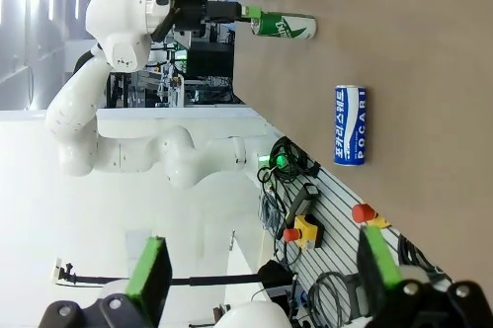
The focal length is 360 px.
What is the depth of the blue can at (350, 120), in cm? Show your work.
Real size ≈ 13.0 cm
Opposite edges: (349, 165), (351, 86)
Size in pixels = √((351 − 349)² + (165 − 86)²) = 79 px
Depth = focal length × real size ÷ size in pixels = 360 × 13.0 ÷ 79 = 59.2 cm
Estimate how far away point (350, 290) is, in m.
0.750
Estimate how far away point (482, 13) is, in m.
0.340
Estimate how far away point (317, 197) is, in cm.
98.5
